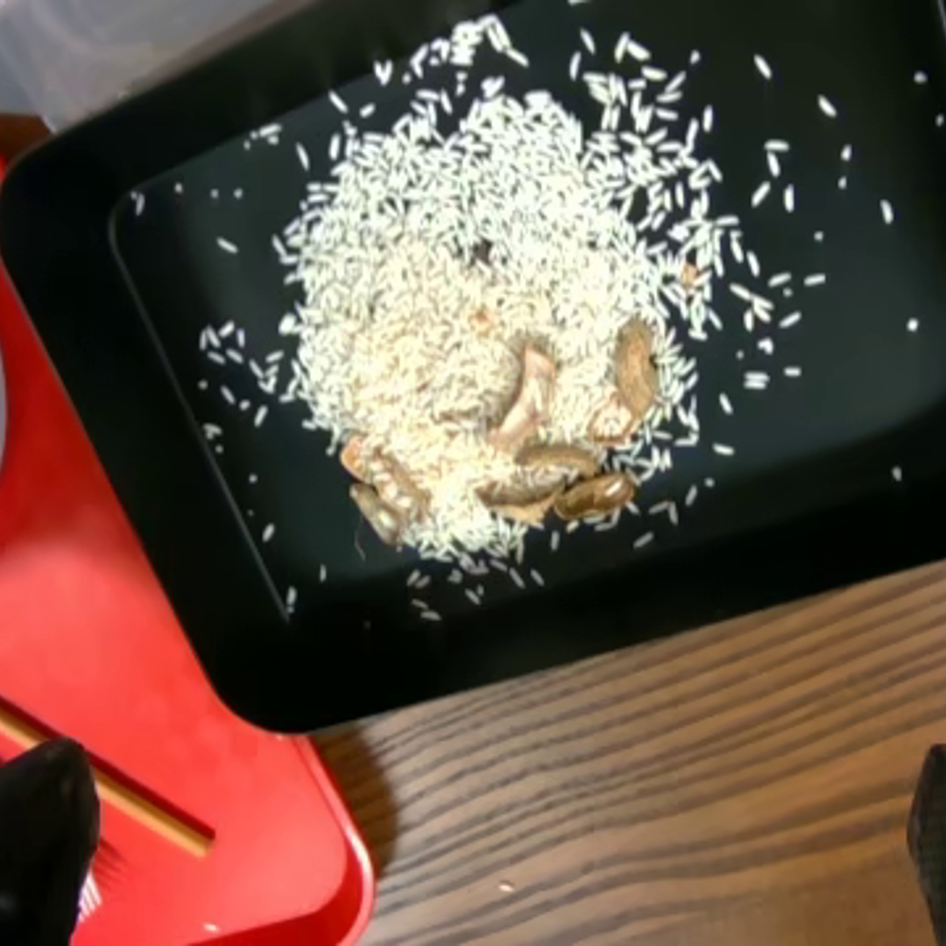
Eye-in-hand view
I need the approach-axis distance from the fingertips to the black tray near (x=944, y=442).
The black tray near (x=944, y=442) is 0.160m ahead.

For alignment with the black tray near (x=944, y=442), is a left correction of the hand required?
No

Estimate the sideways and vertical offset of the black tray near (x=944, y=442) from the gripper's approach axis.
It's 0.129m right and 0.025m down.

